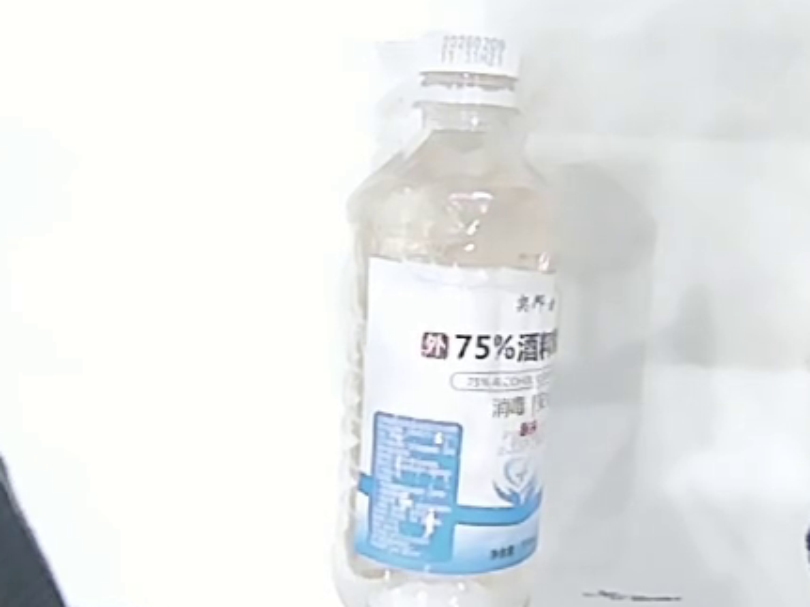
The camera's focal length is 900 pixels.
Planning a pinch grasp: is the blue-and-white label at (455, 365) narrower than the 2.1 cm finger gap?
no
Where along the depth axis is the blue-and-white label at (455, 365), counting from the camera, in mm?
247 mm
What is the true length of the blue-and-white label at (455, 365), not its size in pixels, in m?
0.088 m
